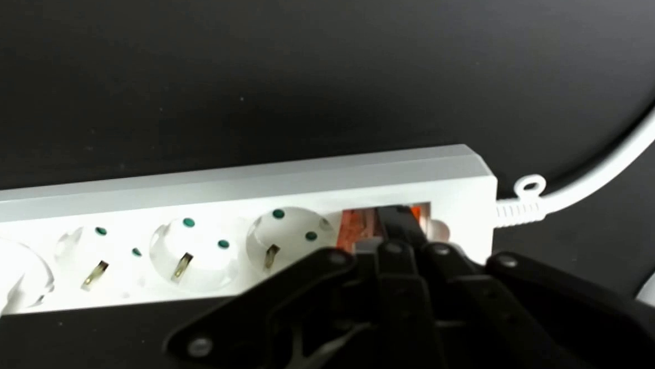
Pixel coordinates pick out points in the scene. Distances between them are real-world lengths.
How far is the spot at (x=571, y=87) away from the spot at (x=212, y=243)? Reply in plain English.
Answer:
My estimate is 18.0 centimeters.
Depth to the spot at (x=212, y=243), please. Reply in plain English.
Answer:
The camera is 19.6 centimeters from the spot at (x=212, y=243).
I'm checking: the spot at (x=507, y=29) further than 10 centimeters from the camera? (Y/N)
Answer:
Y
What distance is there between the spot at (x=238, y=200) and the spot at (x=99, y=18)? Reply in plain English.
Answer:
About 9.6 centimeters.
